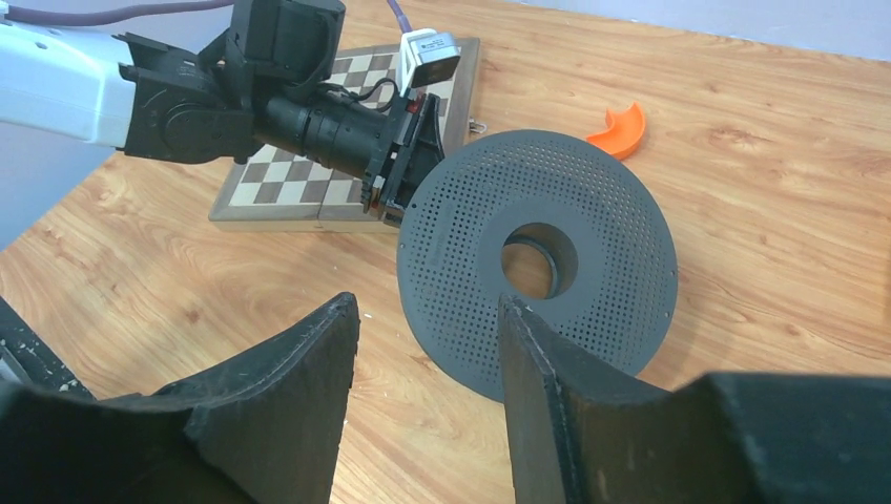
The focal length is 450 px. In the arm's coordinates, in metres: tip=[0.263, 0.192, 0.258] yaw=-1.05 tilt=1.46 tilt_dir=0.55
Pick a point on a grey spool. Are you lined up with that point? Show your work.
Grey spool: at (530, 188)
Spot straight below the gripper: (498, 442)
Offset right in the picture ~ 0.045 m
Offset up in the picture ~ 0.144 m
Picture right, in the arm's axes = (cos(yaw), sin(yaw)) = (cos(-1.05), sin(-1.05)) = (0.498, -0.867)
Picture up, in the arm's axes = (-sin(yaw), cos(yaw)) = (0.867, 0.498)
Move = offset right * picture right + offset up * picture up = 0.045 * (0.498, -0.867) + 0.144 * (0.867, 0.498) = (0.147, 0.033) m
Target = tip + move = (0.263, 0.192) + (0.147, 0.033) = (0.410, 0.225) m
Distance to move = sqrt(0.147**2 + 0.033**2) = 0.151 m
Lined up (within 0.02 m)? 0.151 >= 0.02, so no
